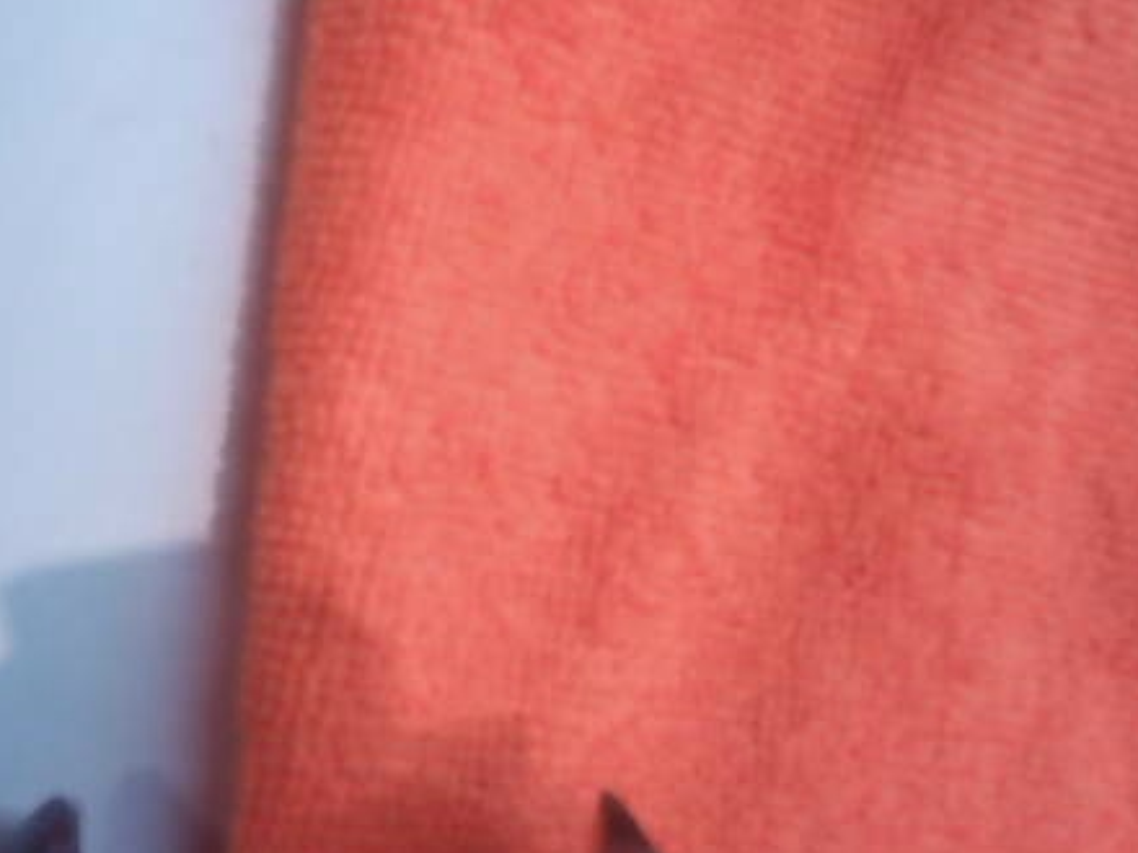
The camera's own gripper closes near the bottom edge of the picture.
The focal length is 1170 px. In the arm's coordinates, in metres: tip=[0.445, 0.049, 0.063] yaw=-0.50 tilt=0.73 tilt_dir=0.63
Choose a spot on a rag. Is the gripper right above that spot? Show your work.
Rag: pixel (766, 394)
Going straight down, the gripper lands at: (295, 809)
Error right in the image ≈ 0.050 m
Error up in the image ≈ 0.041 m
Image right, in the arm's axes = (cos(yaw), sin(yaw)) = (cos(-0.50), sin(-0.50)) = (0.878, -0.479)
Image up, in the arm's axes = (-sin(yaw), cos(yaw)) = (0.479, 0.878)
Move = error right · image right + error up · image up = 0.050 · (0.878, -0.479) + 0.041 · (0.479, 0.878) = (0.064, 0.012) m
New position = tip + move = (0.445, 0.049) + (0.064, 0.012) = (0.509, 0.061) m
Length of the move = √(0.064² + 0.012²) = 0.065 m
Lined up (within 0.02 m)? 0.065 ≥ 0.02, so no
